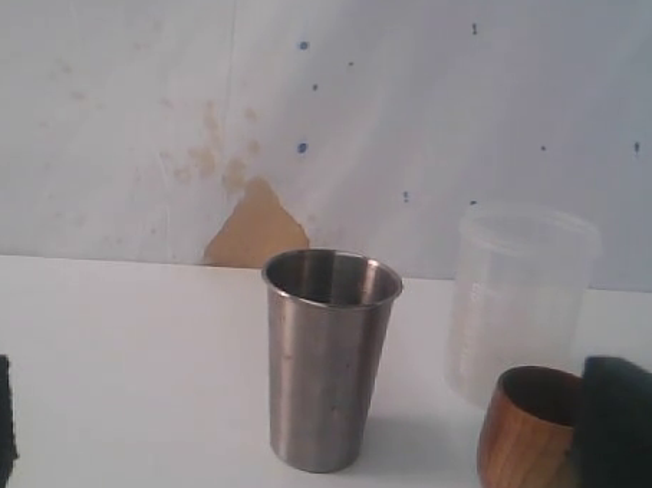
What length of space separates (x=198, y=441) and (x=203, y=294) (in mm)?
231

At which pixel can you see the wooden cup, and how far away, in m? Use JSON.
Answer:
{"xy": [529, 442], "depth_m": 0.403}

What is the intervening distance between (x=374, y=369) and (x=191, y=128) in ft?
1.190

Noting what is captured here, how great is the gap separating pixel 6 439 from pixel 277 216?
24.85 inches

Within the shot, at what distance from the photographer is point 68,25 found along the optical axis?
0.659 m

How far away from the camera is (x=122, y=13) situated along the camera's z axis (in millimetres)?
659

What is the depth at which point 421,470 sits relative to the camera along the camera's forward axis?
0.475 metres

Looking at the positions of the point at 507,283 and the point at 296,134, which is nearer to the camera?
the point at 507,283

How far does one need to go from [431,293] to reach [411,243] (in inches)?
2.29

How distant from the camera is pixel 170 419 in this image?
49.5 cm

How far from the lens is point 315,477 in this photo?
456mm

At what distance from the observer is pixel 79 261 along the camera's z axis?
0.734m

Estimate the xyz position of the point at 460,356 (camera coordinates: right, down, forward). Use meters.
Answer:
(0.103, 0.086, 0.558)

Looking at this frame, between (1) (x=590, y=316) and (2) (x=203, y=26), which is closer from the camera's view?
(2) (x=203, y=26)

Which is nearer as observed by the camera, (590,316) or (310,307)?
(310,307)

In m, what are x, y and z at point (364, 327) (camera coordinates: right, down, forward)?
(0.022, 0.048, 0.413)

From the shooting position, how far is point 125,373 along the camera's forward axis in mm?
543

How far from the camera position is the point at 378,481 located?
459 mm
